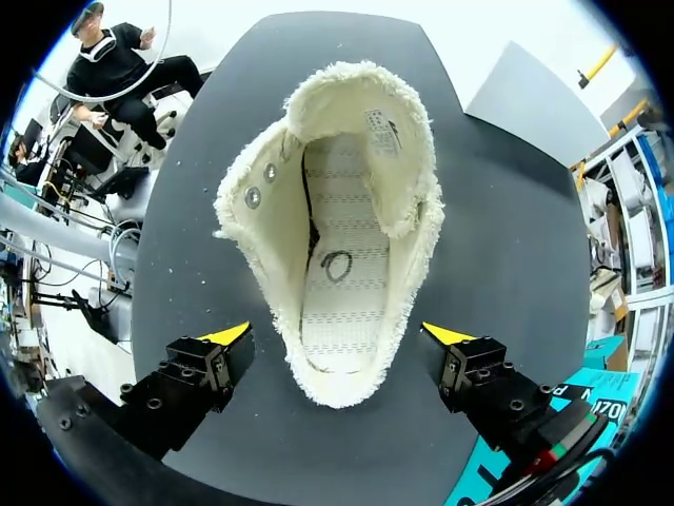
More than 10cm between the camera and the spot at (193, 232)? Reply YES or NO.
YES.
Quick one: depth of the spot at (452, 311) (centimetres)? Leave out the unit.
17.4
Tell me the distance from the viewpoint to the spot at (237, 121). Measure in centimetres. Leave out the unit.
20.6
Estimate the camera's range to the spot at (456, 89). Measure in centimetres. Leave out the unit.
23.3
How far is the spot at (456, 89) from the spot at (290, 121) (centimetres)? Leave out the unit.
31.0
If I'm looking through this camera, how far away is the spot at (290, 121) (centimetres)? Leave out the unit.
8.6
